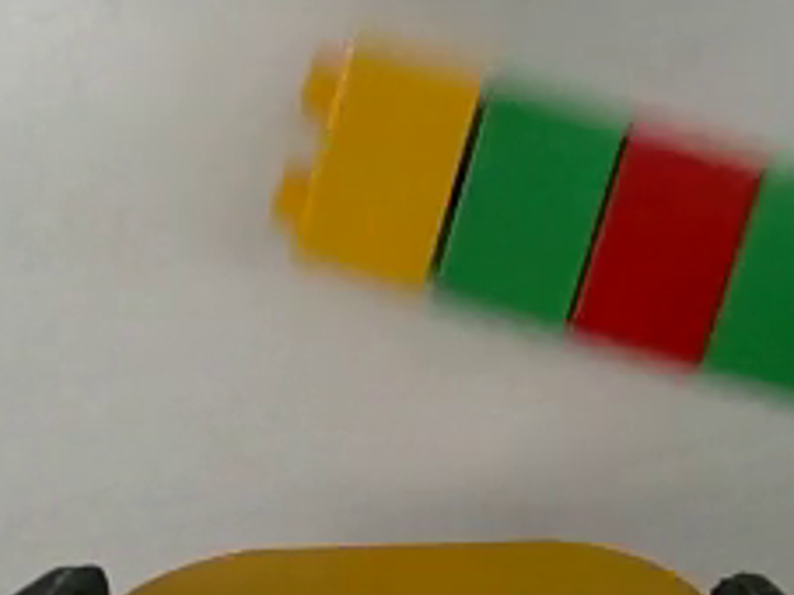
1. Quick question, how long is the green brick at 540,166 in centimeters? Tell me briefly.
Looks like 3.0 cm.
